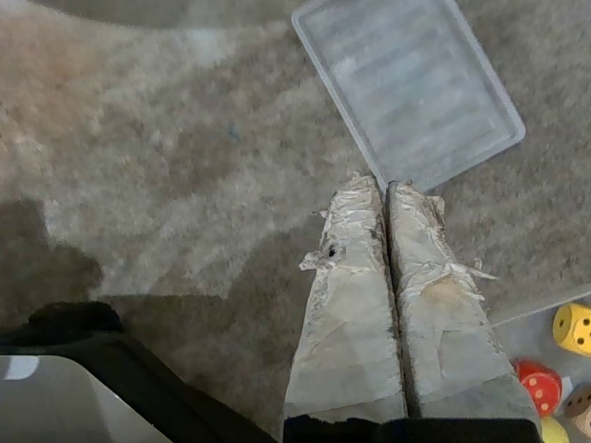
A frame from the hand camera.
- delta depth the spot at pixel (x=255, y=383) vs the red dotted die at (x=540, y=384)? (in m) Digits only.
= 0.103
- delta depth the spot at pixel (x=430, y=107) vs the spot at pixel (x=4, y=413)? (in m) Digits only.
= 0.198
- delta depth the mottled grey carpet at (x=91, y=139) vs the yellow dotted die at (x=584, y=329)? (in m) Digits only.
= 0.147
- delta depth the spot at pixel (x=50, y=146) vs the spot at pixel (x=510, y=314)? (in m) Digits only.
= 0.126
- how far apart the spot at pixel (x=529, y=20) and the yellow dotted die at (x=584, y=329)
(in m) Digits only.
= 0.373
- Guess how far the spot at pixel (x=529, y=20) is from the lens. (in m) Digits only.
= 0.550
